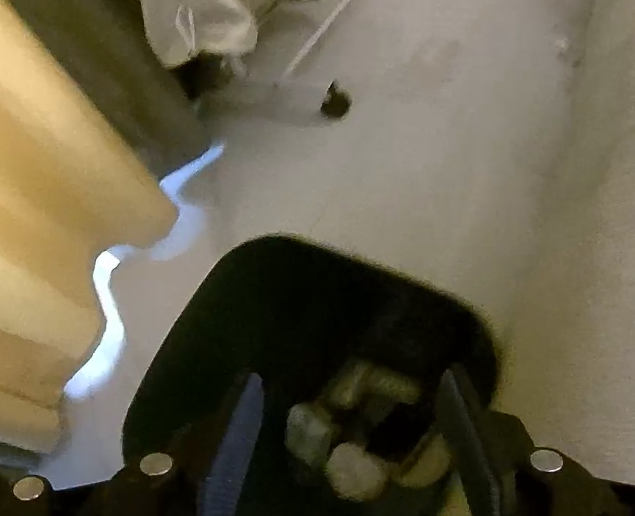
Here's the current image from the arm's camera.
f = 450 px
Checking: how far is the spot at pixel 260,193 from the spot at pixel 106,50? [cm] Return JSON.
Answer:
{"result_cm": 33.5}
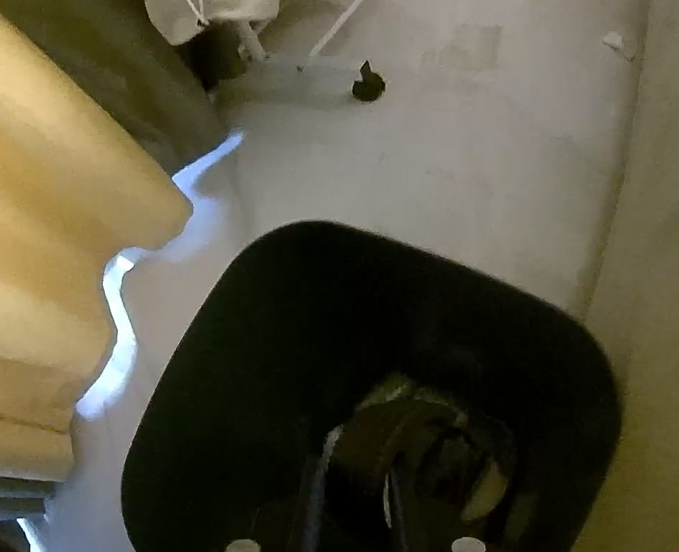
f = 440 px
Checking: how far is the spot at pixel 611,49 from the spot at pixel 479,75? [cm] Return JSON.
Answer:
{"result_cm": 25.7}
